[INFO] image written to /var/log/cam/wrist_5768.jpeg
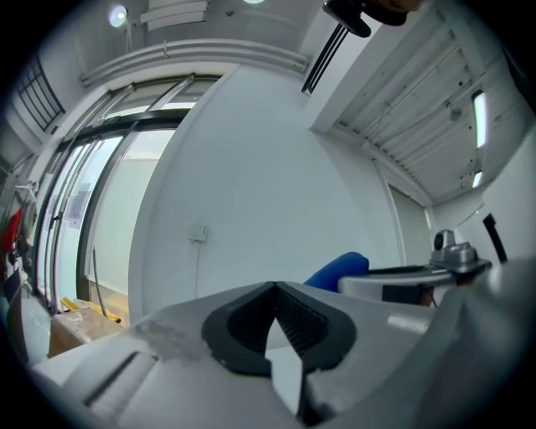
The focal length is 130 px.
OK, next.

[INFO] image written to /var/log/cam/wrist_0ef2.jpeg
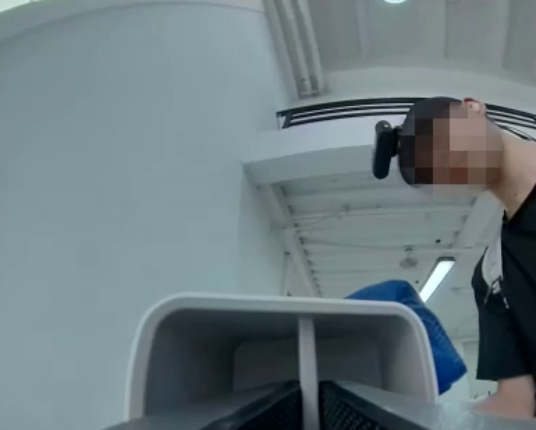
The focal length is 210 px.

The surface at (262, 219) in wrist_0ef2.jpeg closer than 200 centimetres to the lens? Yes.
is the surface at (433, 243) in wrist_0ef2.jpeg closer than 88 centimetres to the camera No.
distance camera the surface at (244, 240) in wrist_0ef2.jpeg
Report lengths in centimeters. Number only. 136.1
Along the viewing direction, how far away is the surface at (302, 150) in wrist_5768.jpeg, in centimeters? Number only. 96.0
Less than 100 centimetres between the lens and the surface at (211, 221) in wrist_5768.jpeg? Yes.
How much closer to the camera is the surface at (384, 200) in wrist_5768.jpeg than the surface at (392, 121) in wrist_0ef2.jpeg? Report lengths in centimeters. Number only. 23.6
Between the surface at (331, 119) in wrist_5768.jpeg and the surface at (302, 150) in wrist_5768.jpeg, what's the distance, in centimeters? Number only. 50.0
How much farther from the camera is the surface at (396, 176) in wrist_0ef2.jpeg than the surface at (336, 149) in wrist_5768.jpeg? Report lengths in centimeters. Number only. 42.6
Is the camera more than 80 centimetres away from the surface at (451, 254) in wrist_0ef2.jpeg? Yes.
